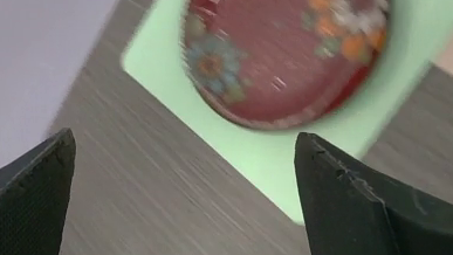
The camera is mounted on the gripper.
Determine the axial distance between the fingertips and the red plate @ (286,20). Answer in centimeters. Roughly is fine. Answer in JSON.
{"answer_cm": 17}
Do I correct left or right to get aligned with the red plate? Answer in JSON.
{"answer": "right"}
